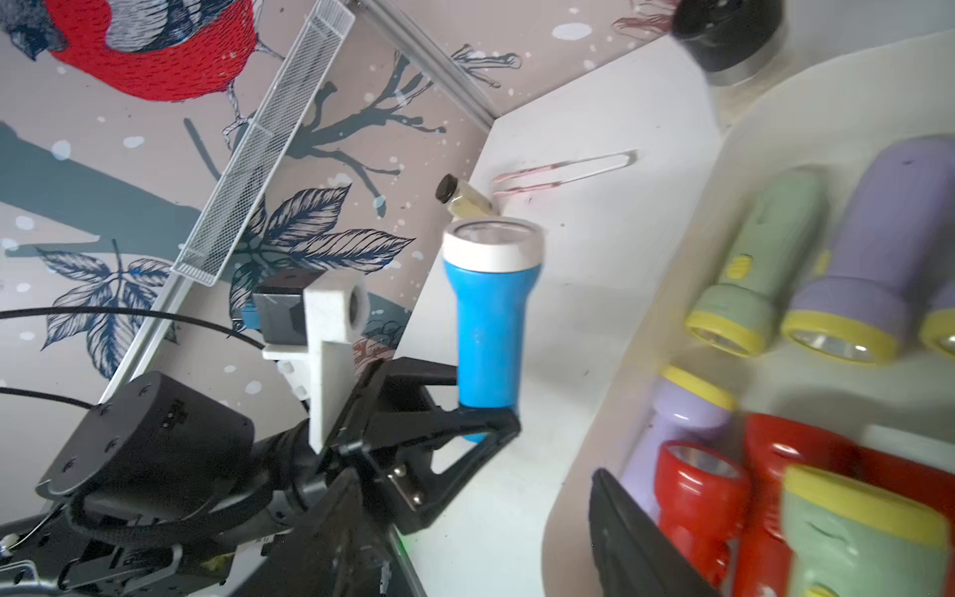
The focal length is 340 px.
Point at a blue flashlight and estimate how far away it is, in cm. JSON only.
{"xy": [492, 249], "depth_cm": 14.1}
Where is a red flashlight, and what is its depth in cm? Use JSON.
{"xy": [701, 488], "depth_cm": 17.9}
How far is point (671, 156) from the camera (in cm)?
35.3
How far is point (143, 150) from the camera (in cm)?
49.5
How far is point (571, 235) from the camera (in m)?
0.423
